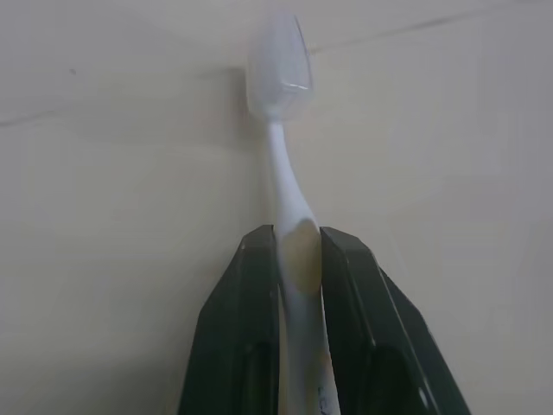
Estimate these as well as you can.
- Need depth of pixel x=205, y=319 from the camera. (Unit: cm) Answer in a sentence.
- It's roughly 6.2 cm from the lens.
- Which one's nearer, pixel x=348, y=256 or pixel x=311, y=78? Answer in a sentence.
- I'd say pixel x=348, y=256.
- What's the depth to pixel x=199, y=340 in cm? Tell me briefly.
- 5.9 cm from the camera.
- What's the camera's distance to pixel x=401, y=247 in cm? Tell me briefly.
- Close to 11.4 cm.
